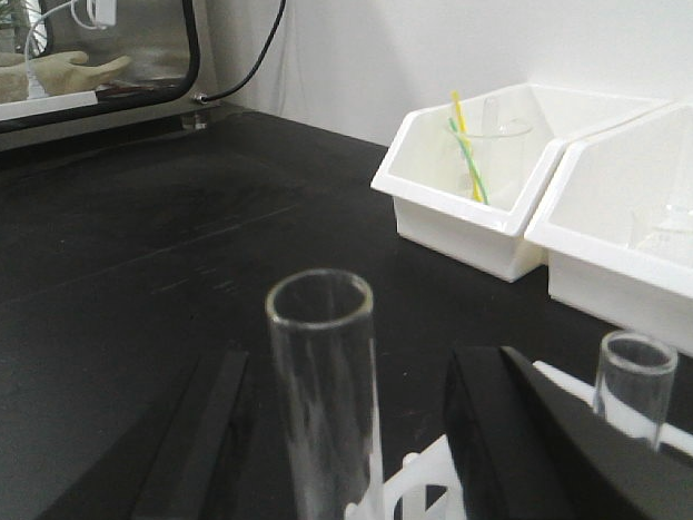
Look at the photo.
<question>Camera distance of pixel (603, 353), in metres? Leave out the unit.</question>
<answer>0.150</answer>
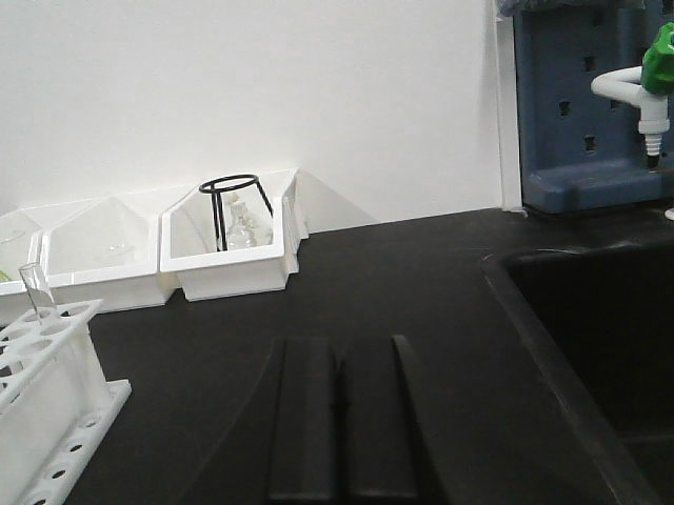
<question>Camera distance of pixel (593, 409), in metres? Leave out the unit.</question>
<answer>0.372</answer>
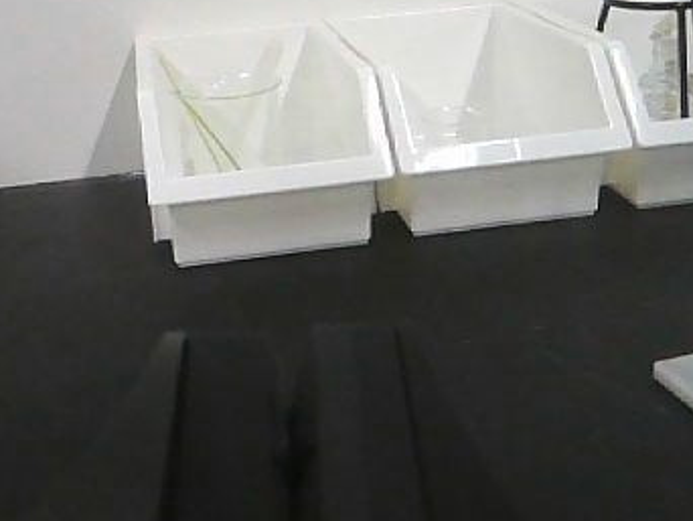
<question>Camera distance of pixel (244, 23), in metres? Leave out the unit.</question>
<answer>0.807</answer>
